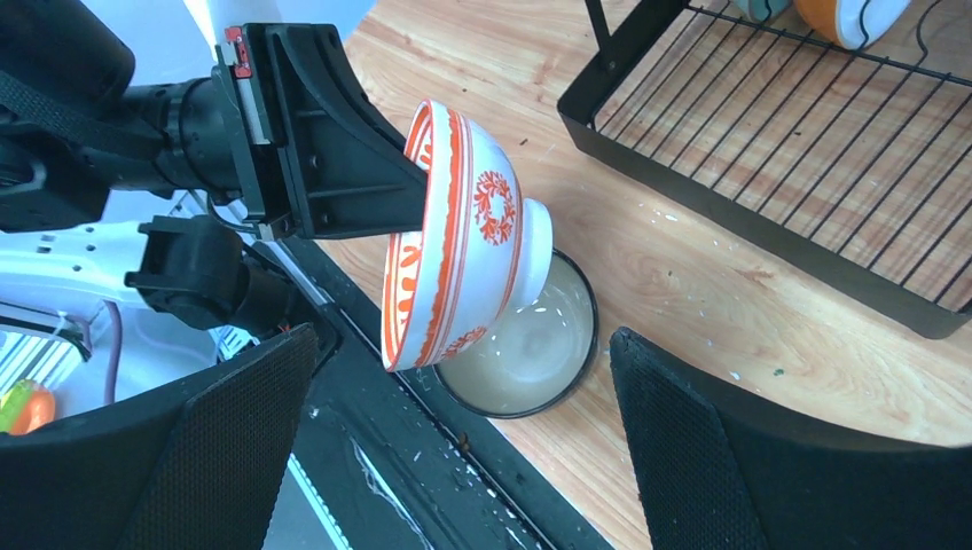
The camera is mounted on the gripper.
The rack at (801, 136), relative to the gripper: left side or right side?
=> right
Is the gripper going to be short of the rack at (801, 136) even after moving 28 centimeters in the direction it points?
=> no
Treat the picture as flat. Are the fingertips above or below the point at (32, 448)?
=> above
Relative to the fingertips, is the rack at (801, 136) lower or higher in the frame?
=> higher
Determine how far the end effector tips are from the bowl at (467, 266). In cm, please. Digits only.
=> 2.6
